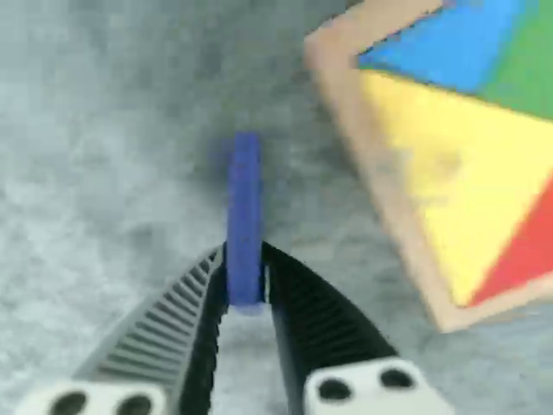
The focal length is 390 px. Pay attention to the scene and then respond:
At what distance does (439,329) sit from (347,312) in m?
0.087

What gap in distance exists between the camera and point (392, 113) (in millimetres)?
110

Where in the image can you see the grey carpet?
[104, 130]

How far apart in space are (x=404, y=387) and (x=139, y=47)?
10.5 centimetres

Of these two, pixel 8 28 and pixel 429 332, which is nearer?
pixel 8 28

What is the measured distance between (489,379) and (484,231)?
91 millimetres

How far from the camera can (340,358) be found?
0.082 metres

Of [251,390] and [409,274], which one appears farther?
[251,390]

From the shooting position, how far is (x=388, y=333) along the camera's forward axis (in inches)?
6.39

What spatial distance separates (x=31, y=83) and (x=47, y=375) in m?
0.124

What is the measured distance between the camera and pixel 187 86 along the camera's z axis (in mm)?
113

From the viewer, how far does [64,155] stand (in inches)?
4.79

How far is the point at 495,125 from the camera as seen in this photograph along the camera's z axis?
0.112m

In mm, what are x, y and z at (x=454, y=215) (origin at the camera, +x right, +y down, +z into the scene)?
(58, 2, 126)

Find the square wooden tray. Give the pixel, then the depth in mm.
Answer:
(371, 173), 119 mm

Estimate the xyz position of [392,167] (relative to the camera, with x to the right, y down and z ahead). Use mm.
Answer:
(35, -12, 118)

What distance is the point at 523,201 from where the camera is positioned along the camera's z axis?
0.407 ft

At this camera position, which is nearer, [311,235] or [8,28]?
[8,28]

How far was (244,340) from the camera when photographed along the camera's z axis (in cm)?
16.1
